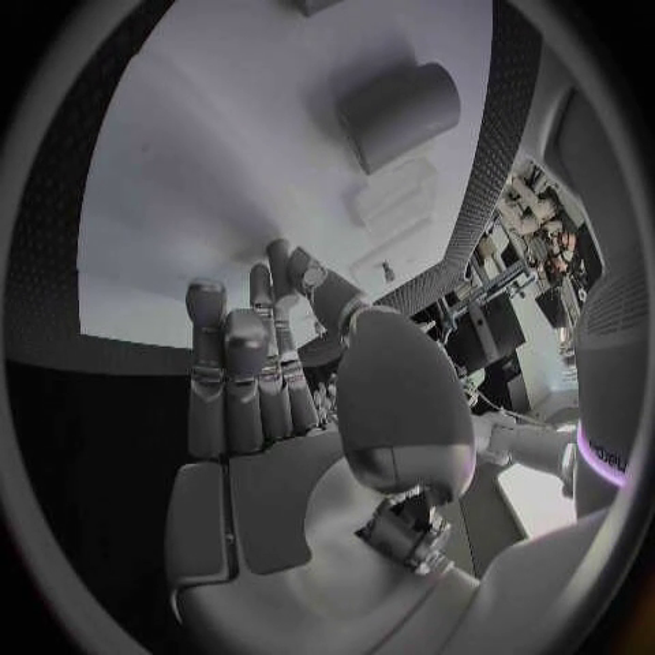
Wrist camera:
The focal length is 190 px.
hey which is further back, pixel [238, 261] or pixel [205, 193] That would be pixel [238, 261].
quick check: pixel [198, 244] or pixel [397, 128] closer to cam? Looks like pixel [397, 128].
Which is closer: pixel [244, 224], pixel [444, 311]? Pixel [244, 224] is the nearer one.
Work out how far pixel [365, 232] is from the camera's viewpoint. I'd estimate 6.7 inches.
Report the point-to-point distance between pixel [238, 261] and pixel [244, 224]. My estimate is 1.3 inches.
